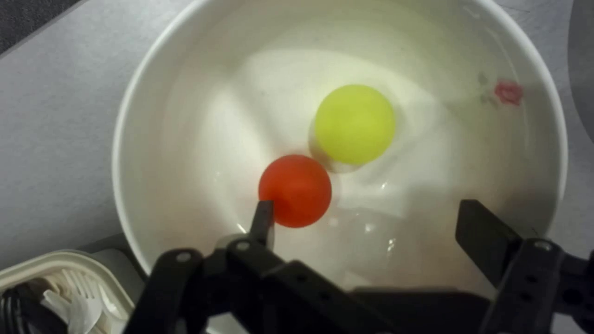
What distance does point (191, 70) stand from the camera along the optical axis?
0.157 meters

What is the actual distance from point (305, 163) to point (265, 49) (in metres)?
0.060

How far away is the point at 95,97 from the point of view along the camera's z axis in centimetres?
20.9

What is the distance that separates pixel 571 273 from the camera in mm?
110

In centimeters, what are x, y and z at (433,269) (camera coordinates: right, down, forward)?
(7.1, 5.3, 17.8)

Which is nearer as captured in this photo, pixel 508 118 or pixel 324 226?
pixel 508 118

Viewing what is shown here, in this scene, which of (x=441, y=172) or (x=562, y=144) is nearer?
(x=562, y=144)

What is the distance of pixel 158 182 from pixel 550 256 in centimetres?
16.3

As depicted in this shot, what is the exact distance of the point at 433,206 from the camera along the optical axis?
0.190 meters

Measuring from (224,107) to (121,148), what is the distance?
0.194 feet

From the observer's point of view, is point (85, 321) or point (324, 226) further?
point (85, 321)

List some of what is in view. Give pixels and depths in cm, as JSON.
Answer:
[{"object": "red ball", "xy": [297, 188], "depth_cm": 16.2}, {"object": "yellow ball", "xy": [354, 124], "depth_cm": 16.8}, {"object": "white bowl", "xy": [121, 153], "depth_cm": 14.7}]

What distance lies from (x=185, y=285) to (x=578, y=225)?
9.75 inches

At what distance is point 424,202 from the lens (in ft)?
0.639

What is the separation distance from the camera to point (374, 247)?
20.6cm

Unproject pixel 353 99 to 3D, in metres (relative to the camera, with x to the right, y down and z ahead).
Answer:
(0.028, -0.034, 0.170)

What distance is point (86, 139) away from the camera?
0.718 ft

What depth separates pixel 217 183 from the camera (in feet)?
0.653
